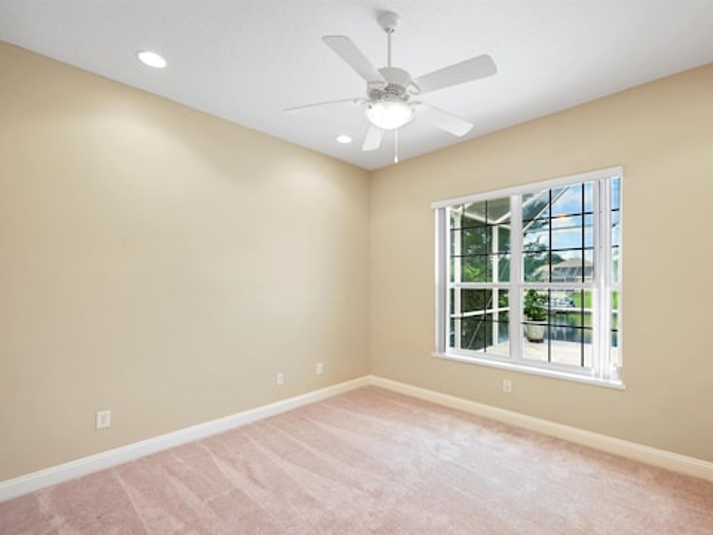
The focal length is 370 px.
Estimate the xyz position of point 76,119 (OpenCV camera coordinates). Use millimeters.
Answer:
(-1876, -1001, 2667)

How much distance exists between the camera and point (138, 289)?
2923 millimetres

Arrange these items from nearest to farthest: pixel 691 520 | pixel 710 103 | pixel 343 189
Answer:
pixel 691 520 < pixel 710 103 < pixel 343 189

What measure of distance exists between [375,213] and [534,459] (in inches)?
122

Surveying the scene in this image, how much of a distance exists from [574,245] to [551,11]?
1.86m

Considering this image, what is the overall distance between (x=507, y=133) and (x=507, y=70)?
0.99 metres

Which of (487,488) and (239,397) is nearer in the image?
(487,488)

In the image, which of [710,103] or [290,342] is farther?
[290,342]

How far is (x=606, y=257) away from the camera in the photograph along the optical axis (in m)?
2.79

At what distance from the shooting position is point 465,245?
3.93 metres

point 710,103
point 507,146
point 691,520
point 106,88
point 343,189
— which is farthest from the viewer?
point 343,189

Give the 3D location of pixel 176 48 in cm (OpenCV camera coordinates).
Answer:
(-110, -136, 239)

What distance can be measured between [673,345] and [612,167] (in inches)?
53.9

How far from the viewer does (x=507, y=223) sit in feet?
11.6

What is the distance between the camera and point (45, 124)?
8.40 feet

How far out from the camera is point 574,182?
9.50 ft

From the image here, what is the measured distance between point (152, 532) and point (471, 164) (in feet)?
12.1

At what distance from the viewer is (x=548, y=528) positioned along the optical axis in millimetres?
1900

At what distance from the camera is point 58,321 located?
102 inches

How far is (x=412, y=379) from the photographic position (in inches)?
162

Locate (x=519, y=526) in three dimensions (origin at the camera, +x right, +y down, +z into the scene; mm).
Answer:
(890, 1406, 1930)

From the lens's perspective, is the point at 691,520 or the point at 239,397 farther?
the point at 239,397

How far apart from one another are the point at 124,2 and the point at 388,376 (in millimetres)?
3918
